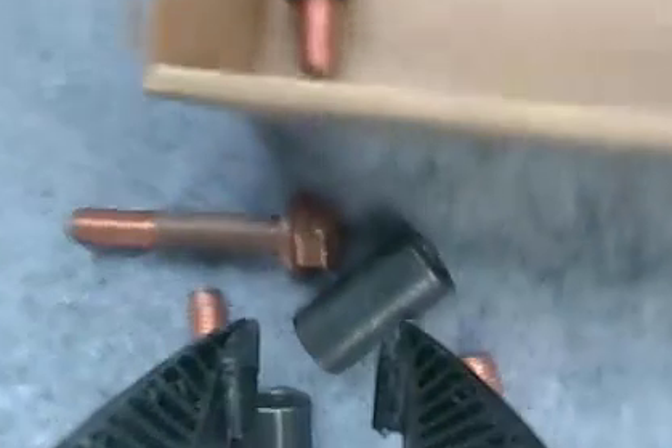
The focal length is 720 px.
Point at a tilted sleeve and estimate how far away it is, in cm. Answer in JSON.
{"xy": [376, 296], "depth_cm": 16.0}
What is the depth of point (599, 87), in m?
0.16
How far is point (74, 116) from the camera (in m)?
0.20
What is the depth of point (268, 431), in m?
0.17
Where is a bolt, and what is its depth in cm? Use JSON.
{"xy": [201, 233], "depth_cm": 17.9}
